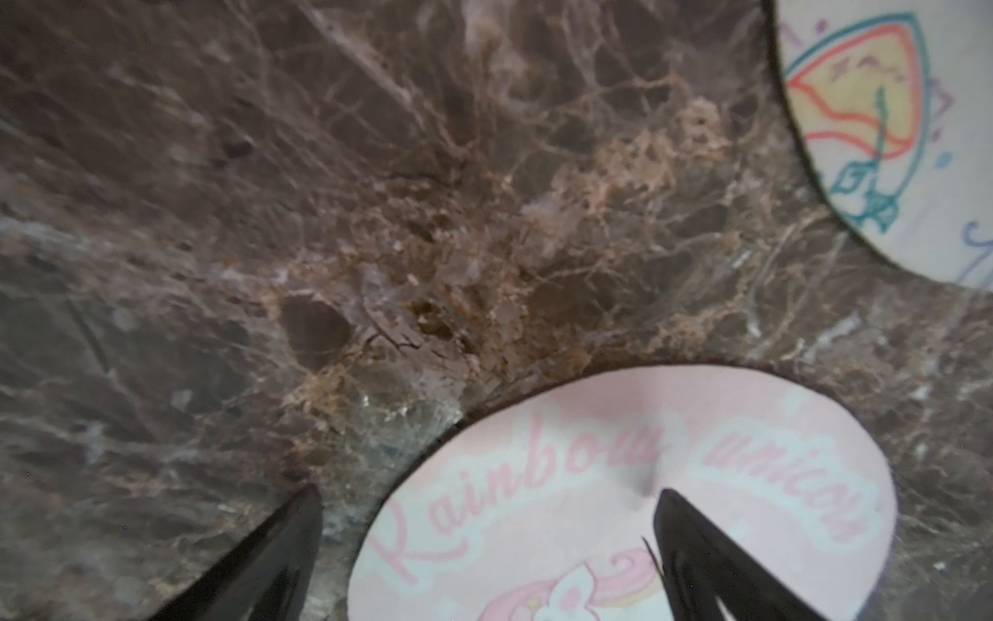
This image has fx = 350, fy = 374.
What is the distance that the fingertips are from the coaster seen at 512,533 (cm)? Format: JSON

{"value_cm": 1.6}

